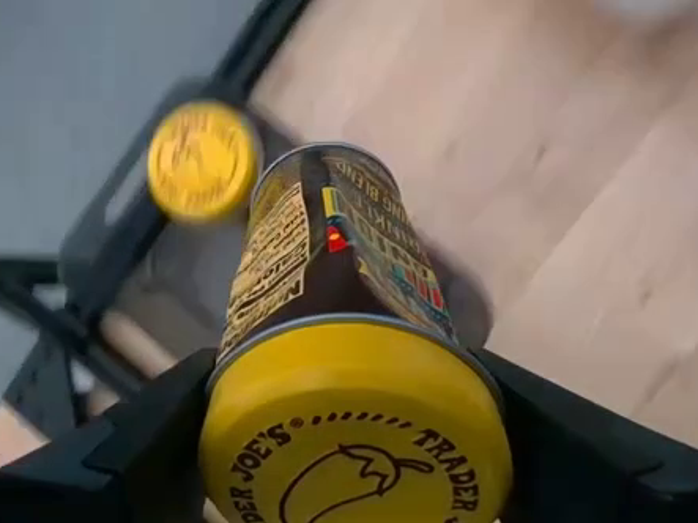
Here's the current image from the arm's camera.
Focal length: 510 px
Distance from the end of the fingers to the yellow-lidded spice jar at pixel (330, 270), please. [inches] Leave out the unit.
1.3

